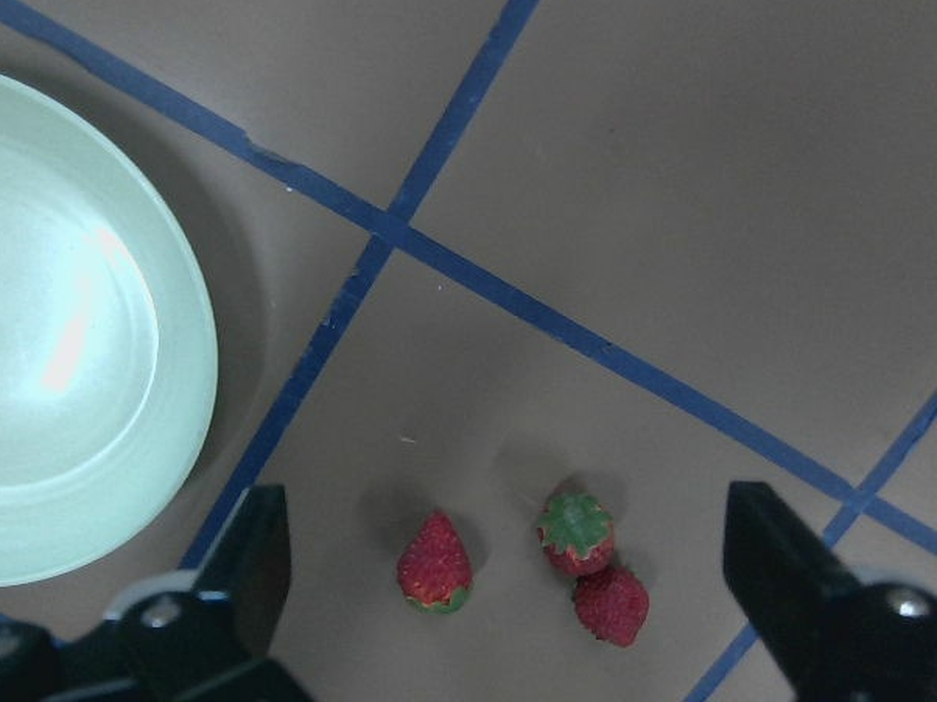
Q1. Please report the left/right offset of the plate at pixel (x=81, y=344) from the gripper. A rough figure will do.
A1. left 155 mm

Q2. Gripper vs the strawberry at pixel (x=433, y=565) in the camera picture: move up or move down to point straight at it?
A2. down

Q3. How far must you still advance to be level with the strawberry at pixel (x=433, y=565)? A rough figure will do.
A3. 119 mm

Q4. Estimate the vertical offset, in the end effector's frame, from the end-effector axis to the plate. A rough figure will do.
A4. up 7 mm

